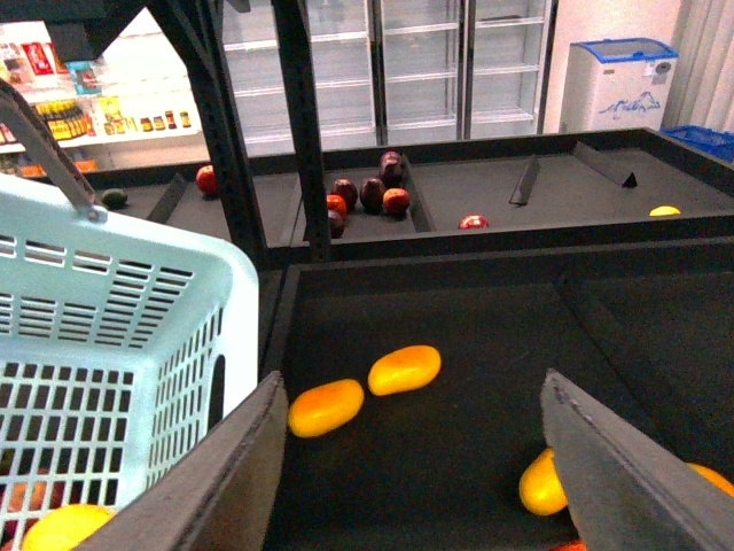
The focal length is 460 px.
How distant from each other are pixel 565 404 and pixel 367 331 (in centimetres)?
73.8

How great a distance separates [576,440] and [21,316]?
17.63 inches

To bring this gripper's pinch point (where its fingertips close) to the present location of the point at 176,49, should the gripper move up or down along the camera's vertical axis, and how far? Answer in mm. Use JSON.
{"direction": "up", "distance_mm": 380}

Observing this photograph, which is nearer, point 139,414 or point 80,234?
point 80,234

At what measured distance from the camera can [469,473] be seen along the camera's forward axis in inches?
22.41

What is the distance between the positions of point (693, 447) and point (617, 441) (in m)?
0.655

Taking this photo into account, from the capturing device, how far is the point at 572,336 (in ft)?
2.520

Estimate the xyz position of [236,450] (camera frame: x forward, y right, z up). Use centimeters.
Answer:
(7.4, -2.1, -2.7)

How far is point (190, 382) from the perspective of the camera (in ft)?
1.268

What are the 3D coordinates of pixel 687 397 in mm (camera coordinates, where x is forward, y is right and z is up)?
(647, 457, -167)

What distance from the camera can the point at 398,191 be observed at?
1160 millimetres

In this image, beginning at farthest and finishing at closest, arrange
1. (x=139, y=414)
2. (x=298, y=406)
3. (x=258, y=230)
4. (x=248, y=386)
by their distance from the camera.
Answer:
(x=258, y=230)
(x=298, y=406)
(x=139, y=414)
(x=248, y=386)

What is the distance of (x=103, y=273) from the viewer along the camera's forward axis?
35.9 centimetres

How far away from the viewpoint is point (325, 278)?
884mm

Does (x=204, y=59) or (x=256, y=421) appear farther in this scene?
(x=204, y=59)

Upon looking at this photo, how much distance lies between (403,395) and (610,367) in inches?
12.82

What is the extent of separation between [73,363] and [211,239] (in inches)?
7.75

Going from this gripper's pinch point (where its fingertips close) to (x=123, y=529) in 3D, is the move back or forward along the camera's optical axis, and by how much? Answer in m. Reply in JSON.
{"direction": "back", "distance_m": 0.041}

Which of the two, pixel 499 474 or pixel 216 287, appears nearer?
pixel 216 287

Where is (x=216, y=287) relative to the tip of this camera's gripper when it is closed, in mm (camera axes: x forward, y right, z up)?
(276, -133, 17)

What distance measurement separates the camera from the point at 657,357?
0.719 metres

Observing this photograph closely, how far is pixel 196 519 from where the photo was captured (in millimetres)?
61

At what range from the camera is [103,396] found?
0.442 metres

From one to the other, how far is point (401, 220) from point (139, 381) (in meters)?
0.796

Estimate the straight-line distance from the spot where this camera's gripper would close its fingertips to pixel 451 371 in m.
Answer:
0.646

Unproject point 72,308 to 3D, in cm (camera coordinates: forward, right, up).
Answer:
(38.6, -25.2, -2.3)

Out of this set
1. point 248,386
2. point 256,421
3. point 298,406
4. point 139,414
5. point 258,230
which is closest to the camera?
point 256,421
